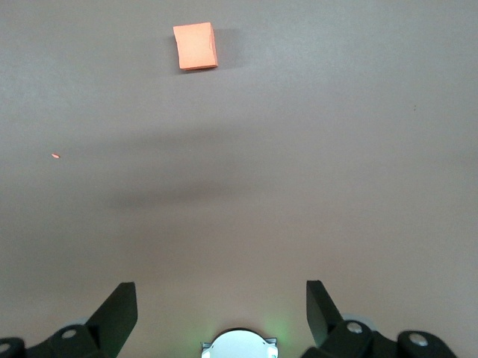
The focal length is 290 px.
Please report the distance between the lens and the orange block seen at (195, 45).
456 mm.
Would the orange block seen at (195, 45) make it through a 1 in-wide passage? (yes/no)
No.
